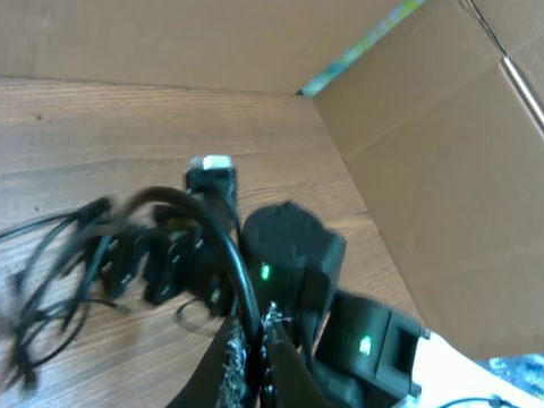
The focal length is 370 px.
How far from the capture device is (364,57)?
97.6cm

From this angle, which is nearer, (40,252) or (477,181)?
(40,252)

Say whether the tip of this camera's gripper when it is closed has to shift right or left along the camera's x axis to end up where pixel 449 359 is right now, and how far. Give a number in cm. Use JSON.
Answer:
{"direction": "right", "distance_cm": 14.0}

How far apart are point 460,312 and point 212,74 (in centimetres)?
81.8

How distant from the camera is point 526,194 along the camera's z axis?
31.05 inches

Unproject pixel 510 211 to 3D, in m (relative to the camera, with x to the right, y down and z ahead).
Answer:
(0.518, 0.016, 0.813)

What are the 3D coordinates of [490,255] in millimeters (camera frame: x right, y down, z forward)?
(499, 118, 856)

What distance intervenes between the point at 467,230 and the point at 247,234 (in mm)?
791

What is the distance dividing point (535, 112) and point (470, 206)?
231mm

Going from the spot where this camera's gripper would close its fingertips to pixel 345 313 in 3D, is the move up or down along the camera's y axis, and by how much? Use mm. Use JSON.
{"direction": "down", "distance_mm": 52}

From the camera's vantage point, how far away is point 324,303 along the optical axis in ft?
0.829

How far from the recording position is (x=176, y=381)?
20.48 inches

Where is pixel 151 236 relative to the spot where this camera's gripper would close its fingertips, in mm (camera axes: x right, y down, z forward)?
(-92, -8, 195)

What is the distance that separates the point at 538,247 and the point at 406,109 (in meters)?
0.422

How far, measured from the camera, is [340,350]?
268 millimetres

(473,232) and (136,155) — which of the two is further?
(473,232)

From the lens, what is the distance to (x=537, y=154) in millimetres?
764

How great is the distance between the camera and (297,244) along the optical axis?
24.6cm

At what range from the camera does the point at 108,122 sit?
626 millimetres

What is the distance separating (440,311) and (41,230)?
0.911 meters

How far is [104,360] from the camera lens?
1.551 feet

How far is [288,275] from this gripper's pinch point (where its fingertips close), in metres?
0.148

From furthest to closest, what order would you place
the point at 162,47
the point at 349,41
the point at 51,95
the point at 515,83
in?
the point at 349,41, the point at 515,83, the point at 162,47, the point at 51,95

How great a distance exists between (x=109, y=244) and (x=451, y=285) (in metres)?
0.873

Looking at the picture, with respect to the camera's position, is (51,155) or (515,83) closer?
(51,155)

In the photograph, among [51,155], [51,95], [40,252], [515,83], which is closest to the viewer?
[40,252]

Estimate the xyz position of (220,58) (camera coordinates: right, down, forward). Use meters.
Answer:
(-0.106, -0.297, 0.746)
